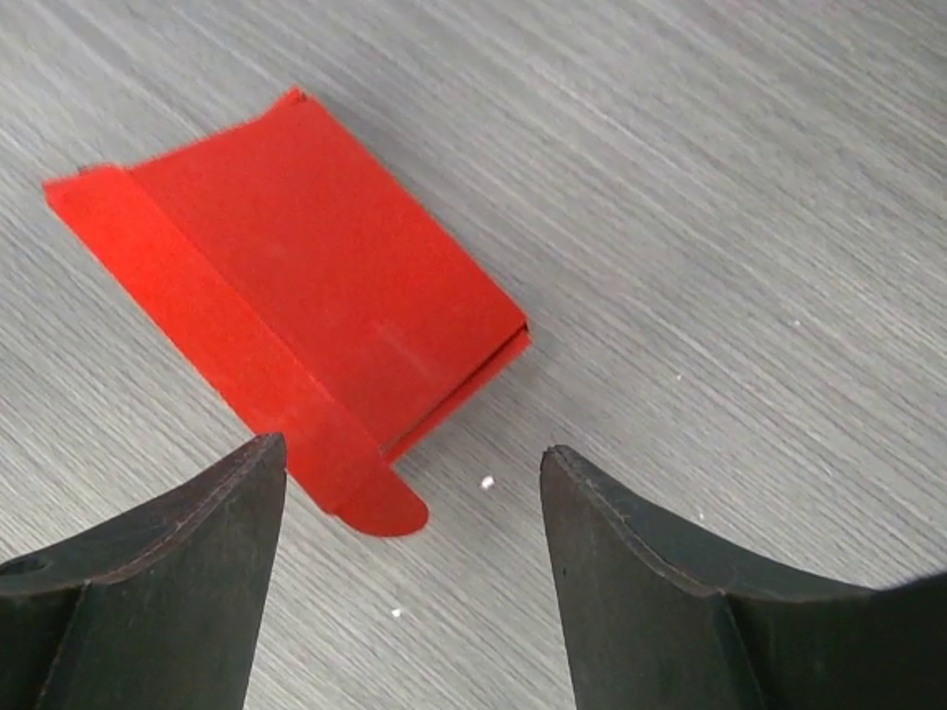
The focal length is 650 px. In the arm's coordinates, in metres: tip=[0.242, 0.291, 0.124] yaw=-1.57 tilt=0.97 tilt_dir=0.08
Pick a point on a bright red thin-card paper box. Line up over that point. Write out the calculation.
Bright red thin-card paper box: pixel (315, 295)
Spot straight below the gripper: (445, 450)
Gap right in the image ≈ -0.036 m
Gap up in the image ≈ 0.047 m
Image right, in the arm's axes = (cos(yaw), sin(yaw)) = (cos(-1.57), sin(-1.57)) = (0.001, -1.000)
Image up, in the arm's axes = (-sin(yaw), cos(yaw)) = (1.000, 0.001)
Move = gap right · image right + gap up · image up = -0.036 · (0.001, -1.000) + 0.047 · (1.000, 0.001) = (0.047, 0.036) m
Target = tip + move = (0.242, 0.291) + (0.047, 0.036) = (0.289, 0.327) m
Distance to move = √(0.047² + 0.036²) = 0.059 m
Already lined up (within 0.02 m)? 0.059 ≥ 0.02, so no
